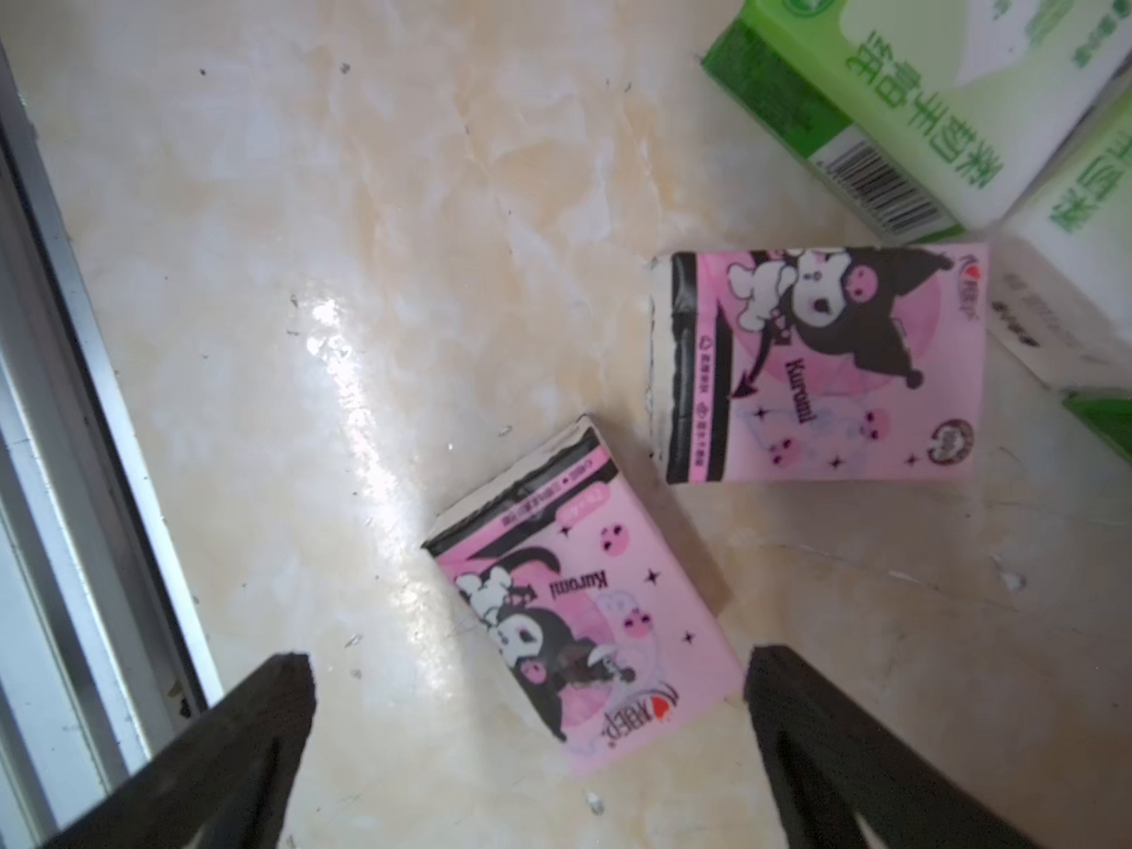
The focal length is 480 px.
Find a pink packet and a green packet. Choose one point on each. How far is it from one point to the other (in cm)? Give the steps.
Pink packet: at (550, 550), depth ≈ 12.0 cm
Green packet: at (927, 101), depth ≈ 10.5 cm
Difference in the image plane ≈ 12.7 cm
Depth difference = 12.0 − 10.5 = 1.5 cm
Distance = √(difference in the image plane² + depth difference²) = √(12.7² + 1.5²) = 12.8 cm
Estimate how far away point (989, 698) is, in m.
0.15
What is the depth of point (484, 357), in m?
0.14
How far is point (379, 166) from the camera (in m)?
0.14
